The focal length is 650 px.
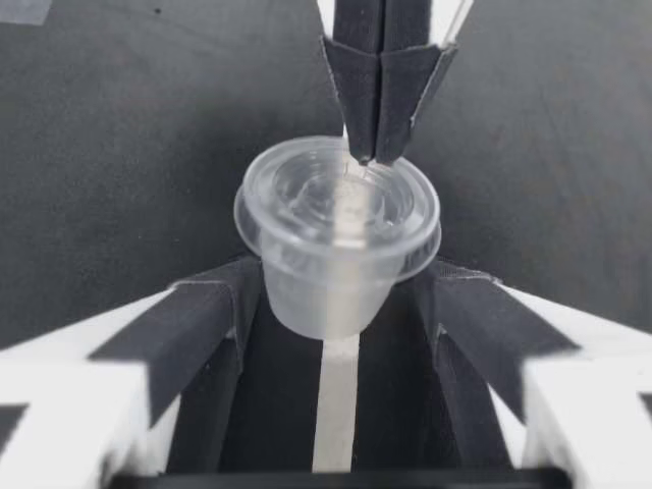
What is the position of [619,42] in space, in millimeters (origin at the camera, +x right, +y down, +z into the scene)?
(91, -66, 216)

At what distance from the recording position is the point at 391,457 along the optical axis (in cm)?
15.1

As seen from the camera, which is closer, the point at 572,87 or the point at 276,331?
the point at 276,331

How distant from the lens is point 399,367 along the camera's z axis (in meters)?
0.160

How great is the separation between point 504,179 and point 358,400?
78 mm

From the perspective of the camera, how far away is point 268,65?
0.653ft

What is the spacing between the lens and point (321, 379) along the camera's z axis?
0.517ft

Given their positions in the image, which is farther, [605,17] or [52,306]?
[605,17]

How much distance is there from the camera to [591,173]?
0.629 ft

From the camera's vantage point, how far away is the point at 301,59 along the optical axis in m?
0.201

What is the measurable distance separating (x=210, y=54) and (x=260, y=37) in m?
0.017

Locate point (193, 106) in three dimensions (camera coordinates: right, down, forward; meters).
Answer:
(-0.045, -0.039, 0.190)

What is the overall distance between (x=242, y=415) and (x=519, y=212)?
93mm

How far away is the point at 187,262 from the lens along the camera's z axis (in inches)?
6.62

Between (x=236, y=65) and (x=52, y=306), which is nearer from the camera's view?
(x=52, y=306)

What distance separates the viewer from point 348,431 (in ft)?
0.501

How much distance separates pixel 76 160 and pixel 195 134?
0.108 ft

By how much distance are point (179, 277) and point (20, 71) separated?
0.084 m

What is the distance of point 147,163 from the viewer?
0.592 feet

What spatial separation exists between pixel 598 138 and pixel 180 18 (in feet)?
0.442

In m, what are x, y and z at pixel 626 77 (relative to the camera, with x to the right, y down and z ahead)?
(0.090, -0.053, 0.209)
